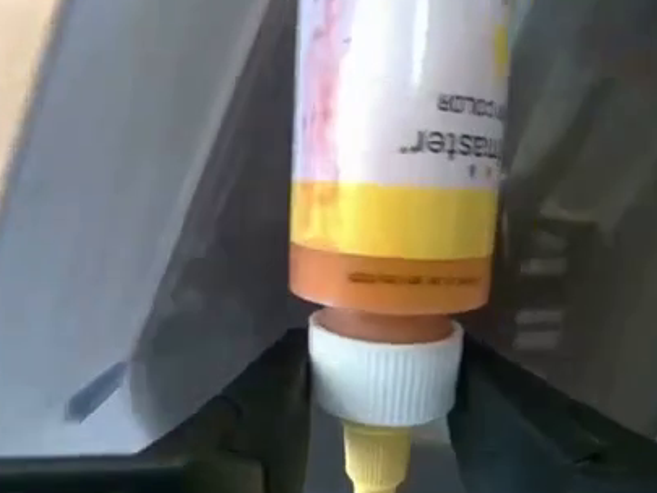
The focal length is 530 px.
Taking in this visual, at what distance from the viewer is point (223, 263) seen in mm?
118

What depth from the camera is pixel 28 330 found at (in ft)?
0.403

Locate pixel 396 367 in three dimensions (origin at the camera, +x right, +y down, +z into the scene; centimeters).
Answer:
(1.1, 2.0, 8.4)

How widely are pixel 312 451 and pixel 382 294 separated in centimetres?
6.0

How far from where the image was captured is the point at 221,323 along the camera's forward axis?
12.0cm

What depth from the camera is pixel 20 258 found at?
0.120 m

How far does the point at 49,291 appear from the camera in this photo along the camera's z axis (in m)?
0.121

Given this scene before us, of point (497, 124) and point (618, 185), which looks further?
point (618, 185)

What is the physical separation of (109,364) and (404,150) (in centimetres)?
8.7

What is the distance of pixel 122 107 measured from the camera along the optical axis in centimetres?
11.4

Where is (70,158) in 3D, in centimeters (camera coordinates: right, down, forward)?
(-5.6, -1.9, 11.6)

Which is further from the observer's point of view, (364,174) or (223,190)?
(223,190)

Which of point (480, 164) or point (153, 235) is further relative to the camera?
point (153, 235)

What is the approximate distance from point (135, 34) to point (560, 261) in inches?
4.05

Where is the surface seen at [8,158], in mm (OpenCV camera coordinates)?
(-70, -19, 117)

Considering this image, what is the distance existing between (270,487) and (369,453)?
34 mm

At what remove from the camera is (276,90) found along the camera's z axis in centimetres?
11.2

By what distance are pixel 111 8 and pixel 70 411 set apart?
0.300 ft

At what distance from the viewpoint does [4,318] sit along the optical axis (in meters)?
0.123

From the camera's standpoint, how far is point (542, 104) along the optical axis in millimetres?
110
